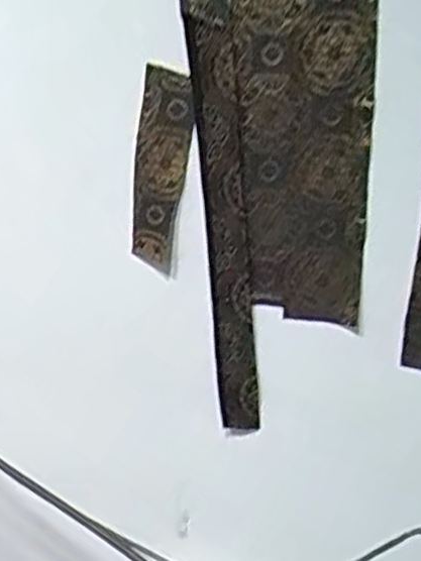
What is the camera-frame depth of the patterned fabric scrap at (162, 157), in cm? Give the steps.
Opposite edges: (174, 70), (148, 265)
Real size parallel to the image plane ≈ 17.5 cm
Apparent size = √((174 - 148)² + (265 - 70)²) = 197 px
Focal length ≈ 750 px
Depth = focal length · real size / apparent size = 750 · 17.5 / 197 = 66.6 cm
